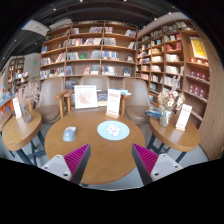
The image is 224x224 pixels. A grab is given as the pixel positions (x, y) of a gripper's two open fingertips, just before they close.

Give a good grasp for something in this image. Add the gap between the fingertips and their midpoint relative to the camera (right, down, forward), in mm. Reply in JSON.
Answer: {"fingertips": [[63, 135], [77, 133]], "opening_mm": 86, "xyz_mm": [-231, 128, 433]}

